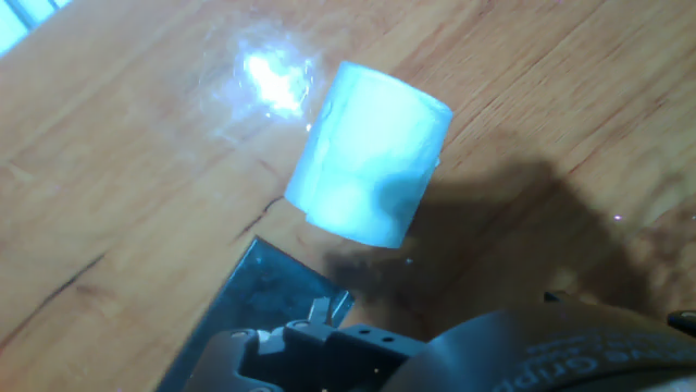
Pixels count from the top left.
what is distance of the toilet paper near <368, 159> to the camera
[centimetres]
The z-distance from the camera to the toilet paper near <368, 159> is 32.3 centimetres.
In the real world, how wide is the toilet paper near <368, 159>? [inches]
The toilet paper near <368, 159> is approximately 3.5 inches in width.
